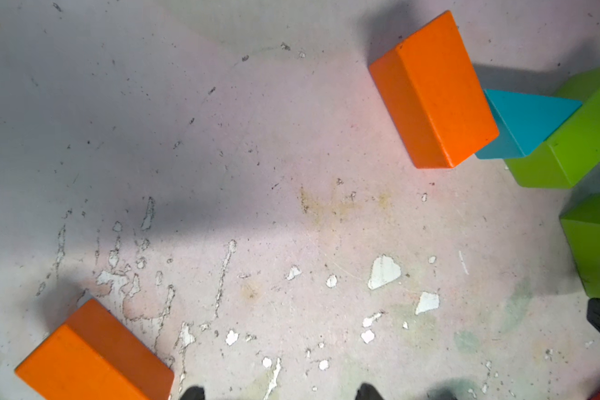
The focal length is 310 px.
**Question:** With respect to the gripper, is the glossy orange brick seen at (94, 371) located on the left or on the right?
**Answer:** left

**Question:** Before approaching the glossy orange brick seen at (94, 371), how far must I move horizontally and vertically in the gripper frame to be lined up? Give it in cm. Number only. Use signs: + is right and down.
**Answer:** [-8, 3]

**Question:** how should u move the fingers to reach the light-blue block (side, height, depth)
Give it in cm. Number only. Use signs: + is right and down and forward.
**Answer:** [12, -6, 9]

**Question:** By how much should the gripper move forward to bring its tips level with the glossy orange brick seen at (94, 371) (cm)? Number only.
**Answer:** 3

